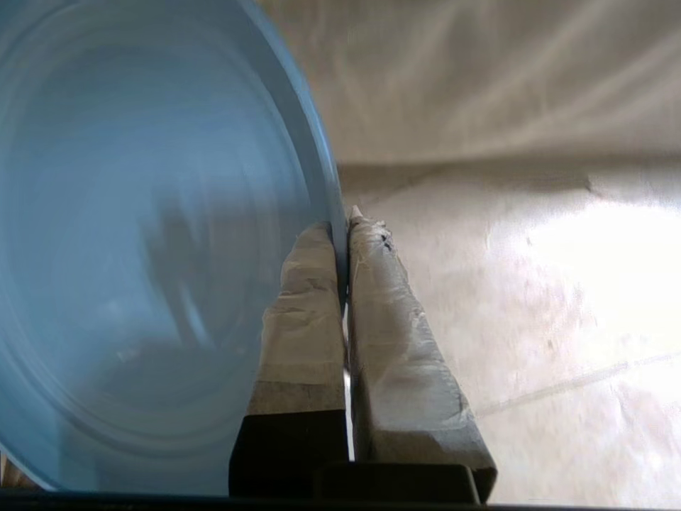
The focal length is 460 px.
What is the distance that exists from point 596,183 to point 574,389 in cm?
26.9

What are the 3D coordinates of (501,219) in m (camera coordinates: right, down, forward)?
(0.215, -0.048, 0.633)

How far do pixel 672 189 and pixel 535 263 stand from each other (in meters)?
0.176

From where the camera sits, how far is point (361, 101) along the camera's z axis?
26.3 centimetres

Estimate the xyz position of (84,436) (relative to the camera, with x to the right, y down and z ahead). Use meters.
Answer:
(-0.111, 0.079, 0.189)

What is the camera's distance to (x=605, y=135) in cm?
30.4

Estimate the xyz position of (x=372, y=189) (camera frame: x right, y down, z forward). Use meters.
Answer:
(0.044, -0.096, 0.668)

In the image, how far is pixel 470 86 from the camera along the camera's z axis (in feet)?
0.810

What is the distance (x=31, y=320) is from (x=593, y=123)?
319mm

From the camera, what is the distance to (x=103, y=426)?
0.189 metres

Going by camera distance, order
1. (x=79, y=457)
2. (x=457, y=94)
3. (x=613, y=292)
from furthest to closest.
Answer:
(x=613, y=292), (x=457, y=94), (x=79, y=457)

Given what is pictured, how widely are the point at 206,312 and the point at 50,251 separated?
7.8 centimetres

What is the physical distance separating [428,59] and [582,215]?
0.466 metres

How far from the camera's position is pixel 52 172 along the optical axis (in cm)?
18.1

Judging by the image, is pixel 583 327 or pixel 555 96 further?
pixel 583 327

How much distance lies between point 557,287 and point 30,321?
23.73 inches

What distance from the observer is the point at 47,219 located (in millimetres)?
186

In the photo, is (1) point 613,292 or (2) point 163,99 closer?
(2) point 163,99

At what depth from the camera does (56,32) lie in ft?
0.518

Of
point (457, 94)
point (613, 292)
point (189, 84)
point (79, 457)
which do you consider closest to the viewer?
point (189, 84)

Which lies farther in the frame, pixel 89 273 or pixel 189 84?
pixel 89 273

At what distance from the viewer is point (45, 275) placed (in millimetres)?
191

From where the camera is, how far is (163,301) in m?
0.184
